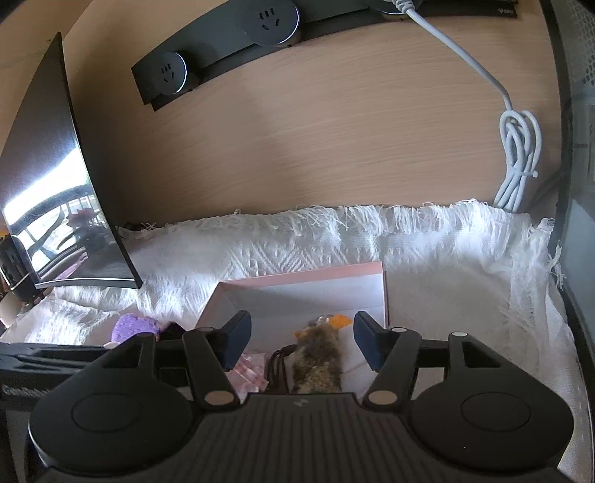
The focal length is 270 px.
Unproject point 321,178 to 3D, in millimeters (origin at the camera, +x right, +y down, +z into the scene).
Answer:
(25, -95, 345)

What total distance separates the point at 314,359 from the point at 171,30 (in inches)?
17.15

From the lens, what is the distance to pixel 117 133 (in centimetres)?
38.4

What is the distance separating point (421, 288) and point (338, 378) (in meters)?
0.15

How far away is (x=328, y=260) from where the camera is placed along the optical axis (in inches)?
13.76

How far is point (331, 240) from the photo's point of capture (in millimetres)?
354

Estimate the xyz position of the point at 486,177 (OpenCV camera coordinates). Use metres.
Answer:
(0.222, -0.091, 0.271)

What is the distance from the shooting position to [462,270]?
289mm

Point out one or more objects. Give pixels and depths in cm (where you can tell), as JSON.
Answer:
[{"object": "monitor", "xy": [48, 193]}, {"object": "power strip", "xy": [222, 48], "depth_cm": 25.1}]

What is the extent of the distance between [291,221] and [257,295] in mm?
111

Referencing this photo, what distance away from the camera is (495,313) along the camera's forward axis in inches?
9.09

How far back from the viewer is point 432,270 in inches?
12.16

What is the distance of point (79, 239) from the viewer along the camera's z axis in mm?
366

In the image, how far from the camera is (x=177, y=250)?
0.41m

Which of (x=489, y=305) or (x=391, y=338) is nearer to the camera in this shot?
(x=391, y=338)

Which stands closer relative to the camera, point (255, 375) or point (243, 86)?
point (255, 375)

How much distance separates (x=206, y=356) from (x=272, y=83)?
310 millimetres

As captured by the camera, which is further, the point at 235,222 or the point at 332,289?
the point at 235,222
